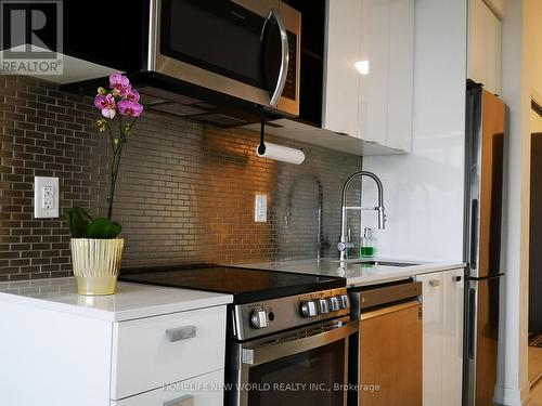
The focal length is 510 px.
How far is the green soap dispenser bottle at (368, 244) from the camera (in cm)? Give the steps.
Edge pixels: (367, 227), (367, 257)
True size ~ 19.3 cm
Apparent size = 257 - 227 = 30 px
Depth = focal length * true size / apparent size = 510 * 19.3 / 30 = 328.1 cm
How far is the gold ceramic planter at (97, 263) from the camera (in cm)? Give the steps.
Edge pixels: (97, 238), (97, 295)
True size ~ 14.2 cm
Apparent size = 295 - 238 = 57 px
Depth = focal length * true size / apparent size = 510 * 14.2 / 57 = 127.1 cm
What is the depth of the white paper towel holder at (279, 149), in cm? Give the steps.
Edge pixels: (260, 124), (305, 159)
True size ~ 24.8 cm
Apparent size = sqrt((305 - 260)**2 + (159 - 124)**2) = 57 px
Depth = focal length * true size / apparent size = 510 * 24.8 / 57 = 221.9 cm
